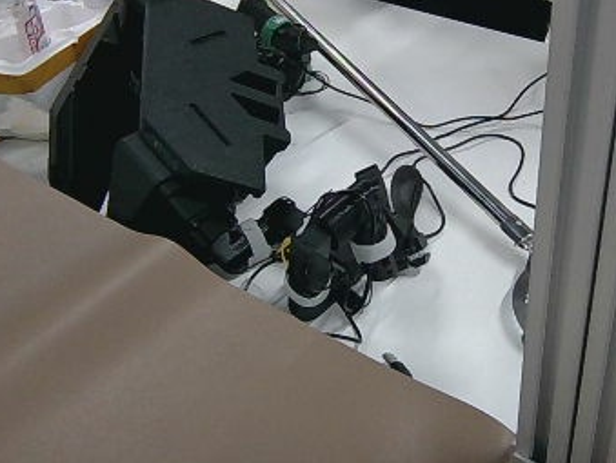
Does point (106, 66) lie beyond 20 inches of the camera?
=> yes
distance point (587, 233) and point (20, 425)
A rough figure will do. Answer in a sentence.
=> distance from point (587, 233) to point (20, 425) is roughly 15 inches
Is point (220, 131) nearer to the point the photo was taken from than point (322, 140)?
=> yes
